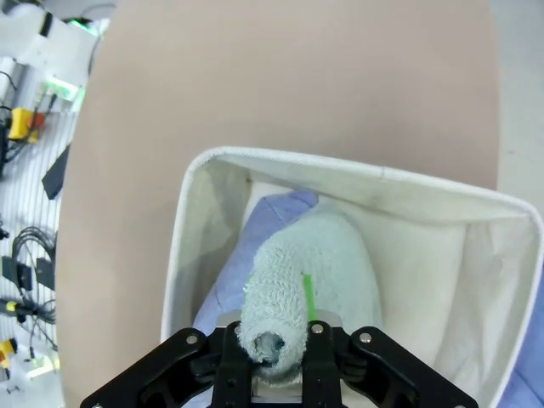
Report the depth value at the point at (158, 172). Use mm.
375 millimetres
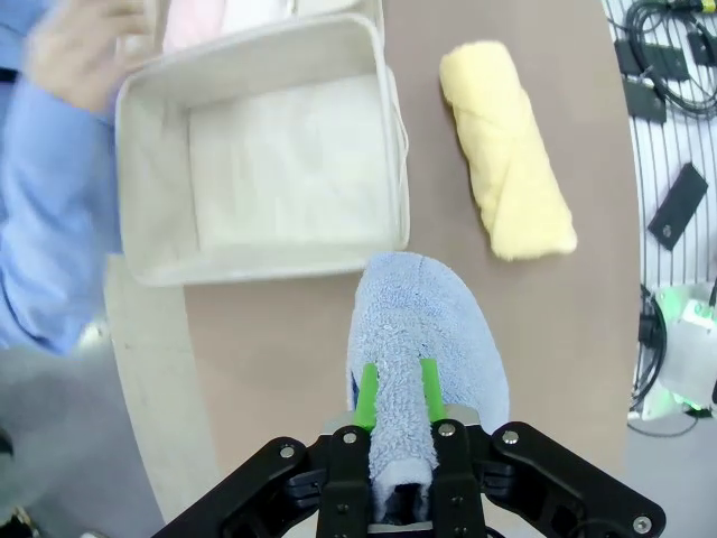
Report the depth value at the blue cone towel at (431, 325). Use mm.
165 millimetres
